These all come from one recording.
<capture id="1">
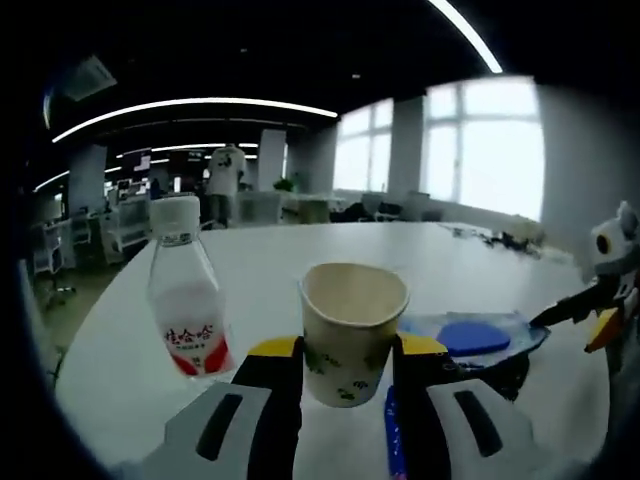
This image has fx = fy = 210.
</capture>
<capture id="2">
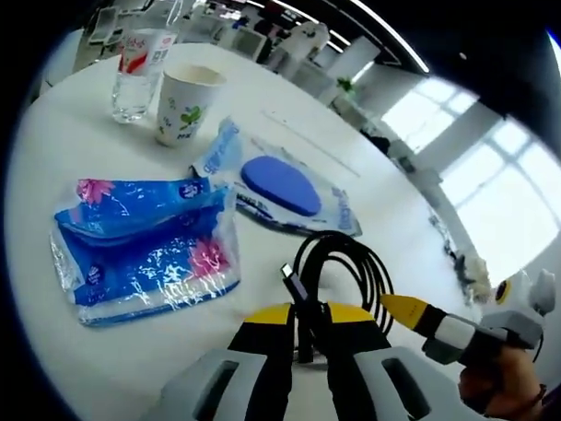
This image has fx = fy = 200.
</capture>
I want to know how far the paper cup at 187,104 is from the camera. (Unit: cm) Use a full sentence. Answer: In camera coordinates, the paper cup at 187,104 has a depth of 15.1 cm.
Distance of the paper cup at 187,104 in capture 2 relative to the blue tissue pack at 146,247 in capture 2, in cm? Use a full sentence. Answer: The blue tissue pack at 146,247 in capture 2 and the paper cup at 187,104 in capture 2 are 12.9 cm apart.
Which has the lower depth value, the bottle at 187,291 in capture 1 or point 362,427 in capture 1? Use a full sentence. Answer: Measured from the camera, the closer of the bottle at 187,291 in capture 1 and point 362,427 in capture 1 is the bottle at 187,291 in capture 1.
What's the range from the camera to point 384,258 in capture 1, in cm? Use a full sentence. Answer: The camera depth at point 384,258 in capture 1 is 59.4 cm.
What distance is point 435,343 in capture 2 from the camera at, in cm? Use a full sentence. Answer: Point 435,343 in capture 2 sits 8.9 cm from the camera.
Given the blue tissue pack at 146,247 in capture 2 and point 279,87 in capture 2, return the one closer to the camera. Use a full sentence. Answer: In the comparison between the blue tissue pack at 146,247 in capture 2 and point 279,87 in capture 2, the closer to the camera is the blue tissue pack at 146,247 in capture 2.
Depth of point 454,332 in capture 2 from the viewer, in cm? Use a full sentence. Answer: The camera is separated from point 454,332 in capture 2 by 7.6 cm.
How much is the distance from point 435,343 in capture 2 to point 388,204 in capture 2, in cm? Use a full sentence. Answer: The segment joining point 435,343 in capture 2 and point 388,204 in capture 2 has a length of 44.6 cm.
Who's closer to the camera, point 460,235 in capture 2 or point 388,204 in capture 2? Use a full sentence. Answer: Depth-wise, of point 460,235 in capture 2 and point 388,204 in capture 2, the nearer is point 388,204 in capture 2.
